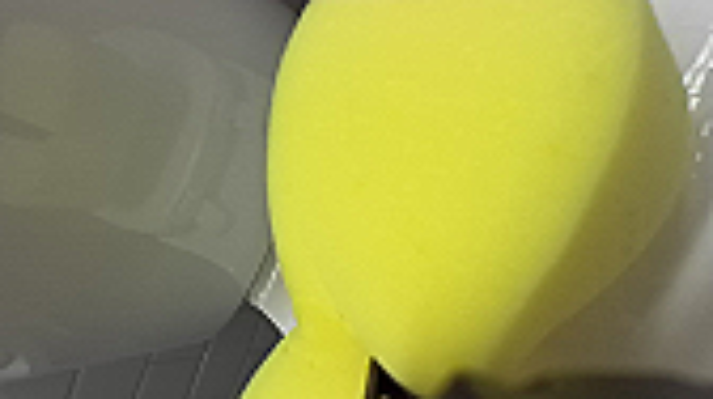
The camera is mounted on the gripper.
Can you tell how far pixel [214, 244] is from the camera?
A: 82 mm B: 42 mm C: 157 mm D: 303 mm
D
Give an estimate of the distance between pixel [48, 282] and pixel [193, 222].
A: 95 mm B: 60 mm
A
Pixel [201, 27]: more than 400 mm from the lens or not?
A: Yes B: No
B
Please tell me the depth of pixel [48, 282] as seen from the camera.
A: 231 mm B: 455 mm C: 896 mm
A
